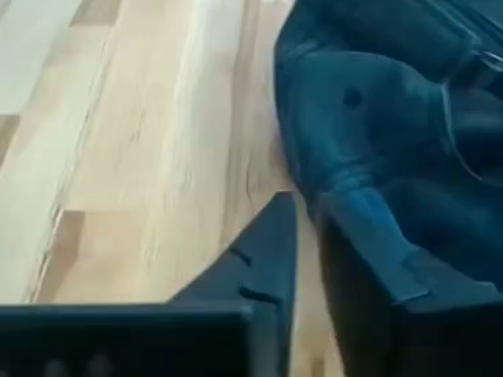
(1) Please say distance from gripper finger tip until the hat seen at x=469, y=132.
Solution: The hat seen at x=469, y=132 is located 4.9 inches from the end effector's fingertips.
